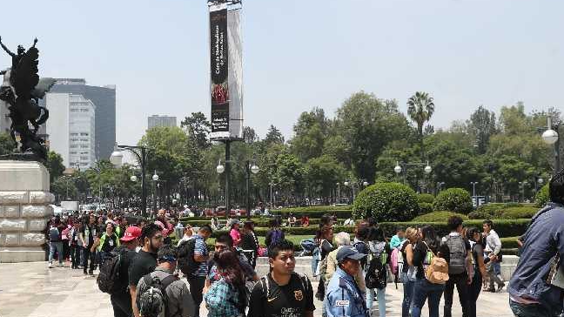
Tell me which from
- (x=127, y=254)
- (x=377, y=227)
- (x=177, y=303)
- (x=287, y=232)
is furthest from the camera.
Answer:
(x=287, y=232)

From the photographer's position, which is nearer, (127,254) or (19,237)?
(127,254)

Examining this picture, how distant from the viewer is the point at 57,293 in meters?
15.9

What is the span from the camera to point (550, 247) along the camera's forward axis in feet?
15.4

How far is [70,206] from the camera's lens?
7358cm

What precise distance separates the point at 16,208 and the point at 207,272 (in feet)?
55.2

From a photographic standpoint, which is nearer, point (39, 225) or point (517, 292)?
point (517, 292)

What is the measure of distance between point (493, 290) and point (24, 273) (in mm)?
13691

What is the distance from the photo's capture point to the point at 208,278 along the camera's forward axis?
818 centimetres

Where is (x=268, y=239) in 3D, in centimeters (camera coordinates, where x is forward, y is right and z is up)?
(1572, -32, -187)

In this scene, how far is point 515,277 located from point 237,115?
115 feet

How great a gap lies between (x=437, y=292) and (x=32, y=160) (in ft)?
63.2

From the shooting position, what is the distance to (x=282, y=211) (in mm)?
58534

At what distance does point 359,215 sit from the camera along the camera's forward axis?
33.7 metres

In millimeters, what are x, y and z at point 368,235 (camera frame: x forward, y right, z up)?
(10332, 1306, -1165)

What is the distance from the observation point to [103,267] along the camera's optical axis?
7.84m

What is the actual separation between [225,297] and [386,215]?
85.1 feet

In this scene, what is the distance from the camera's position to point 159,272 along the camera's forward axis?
20.8 feet

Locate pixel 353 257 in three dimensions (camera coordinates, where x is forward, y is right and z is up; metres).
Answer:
(6.14, 0.64, -0.89)

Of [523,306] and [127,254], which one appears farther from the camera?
[127,254]

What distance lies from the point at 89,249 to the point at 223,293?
1574 cm

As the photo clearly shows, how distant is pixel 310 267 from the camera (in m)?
18.8

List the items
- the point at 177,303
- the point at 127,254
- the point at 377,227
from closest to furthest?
1. the point at 177,303
2. the point at 127,254
3. the point at 377,227
